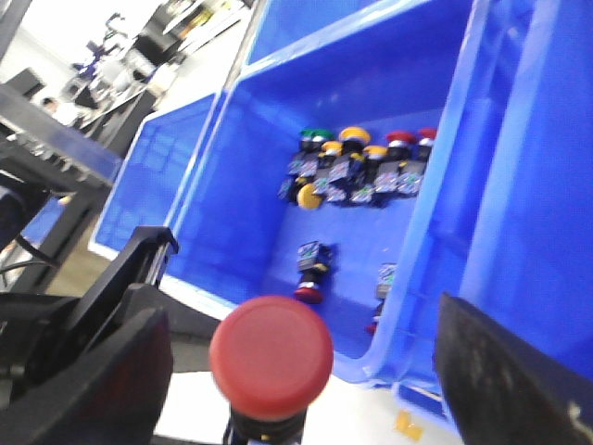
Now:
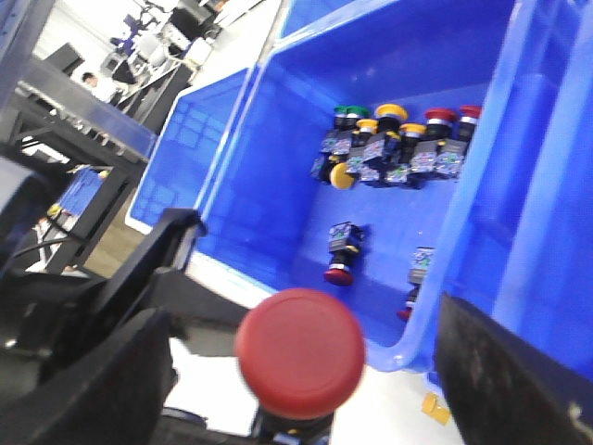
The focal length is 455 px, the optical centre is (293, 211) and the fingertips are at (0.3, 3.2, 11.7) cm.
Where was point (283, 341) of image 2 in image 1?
[257, 343]
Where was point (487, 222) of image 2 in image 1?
[445, 236]
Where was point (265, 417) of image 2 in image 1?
[237, 425]
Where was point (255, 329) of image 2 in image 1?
[231, 333]
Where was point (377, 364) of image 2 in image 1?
[346, 376]
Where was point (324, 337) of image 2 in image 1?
[296, 339]
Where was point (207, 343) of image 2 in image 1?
[180, 357]
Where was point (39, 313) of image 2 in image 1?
[11, 331]
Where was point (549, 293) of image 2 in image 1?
[504, 299]
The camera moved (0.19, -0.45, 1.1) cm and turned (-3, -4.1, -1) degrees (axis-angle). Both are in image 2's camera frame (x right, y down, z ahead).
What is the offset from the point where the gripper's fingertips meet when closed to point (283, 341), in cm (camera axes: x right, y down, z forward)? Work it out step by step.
In image 1: (257, 343)
Lens distortion: small
Without the rotation = (257, 343) rotated by (3, 4.1, 1) degrees = (288, 317)
Disparity in y = 317 - 341 = -24 px
Pixels from centre = 317 - 211 = 106 px
Depth = (focal length * move down - pixels from centre * move ahead) / disparity = (455 * (-0.45) - 106 * 1.1) / (-24) = (-204.75 - 116.6) / (-24) = -321.35 / (-24) = 13.4 cm
Right of the camera = (x - centre x) * depth / focal length = (283 - 293) * 13.4 / 455 = -0.3 cm
Down from the camera = (y - centre y) * depth / focal length = (341 - 211) * 13.4 / 455 = 3.8 cm
Offset = (right, down, depth) - fingertips = (-0.3, 3.8, 13.4) - (0.3, 3.2, 11.7) = (-0.6, 0.6, 1.7) cm
Would the fingertips close on that exact spot? maybe
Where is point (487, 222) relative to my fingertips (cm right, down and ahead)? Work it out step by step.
In image 1: (445, 236)
Lens distortion: small
Without the rotation = (445, 236) rotated by (3, 4.1, 1) degrees = (482, 215)
Disparity in y = 215 - 222 = -7 px, too small to triangulate
Estimated depth ≈ 28.7 cm
Right of the camera = (x - centre x) * depth / focal length = (487 - 293) * 28.7 / 455 = 12.2 cm
Down from the camera = (y - centre y) * depth / focal length = (222 - 211) * 28.7 / 455 = 0.7 cm
Offset = (right, down, depth) - fingertips = (12.2, 0.7, 28.7) - (0.3, 3.2, 11.7) = (11.9, -2.5, 17.0) cm
Would the fingertips close on that exact spot? no
